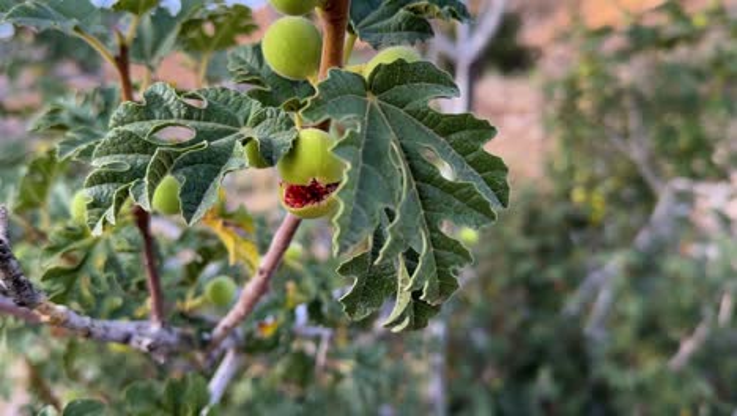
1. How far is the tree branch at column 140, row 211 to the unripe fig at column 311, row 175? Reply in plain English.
124 millimetres
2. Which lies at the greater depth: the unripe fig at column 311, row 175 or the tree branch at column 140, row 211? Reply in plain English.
That would be the tree branch.
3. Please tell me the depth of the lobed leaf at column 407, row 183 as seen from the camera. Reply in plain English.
It's roughly 349 millimetres from the lens.
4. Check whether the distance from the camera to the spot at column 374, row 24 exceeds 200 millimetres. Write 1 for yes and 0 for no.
1
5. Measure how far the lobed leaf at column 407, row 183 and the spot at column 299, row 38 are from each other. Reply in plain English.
It's about 72 millimetres.
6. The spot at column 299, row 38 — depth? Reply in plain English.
About 378 millimetres from the camera.
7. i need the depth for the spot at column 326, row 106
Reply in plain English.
About 345 millimetres.
